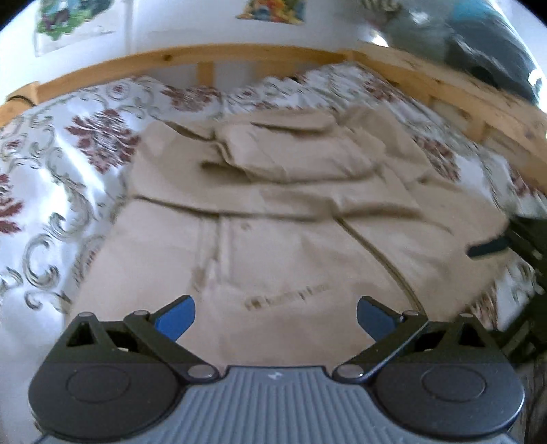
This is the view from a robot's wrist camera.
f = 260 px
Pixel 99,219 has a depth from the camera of 0.271 metres.
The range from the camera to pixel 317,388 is 0.053 metres.
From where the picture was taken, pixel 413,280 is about 0.223 metres away.
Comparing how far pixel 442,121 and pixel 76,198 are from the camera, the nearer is pixel 76,198.
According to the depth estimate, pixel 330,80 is 0.598 metres from the camera.
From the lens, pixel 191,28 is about 0.510 metres away.
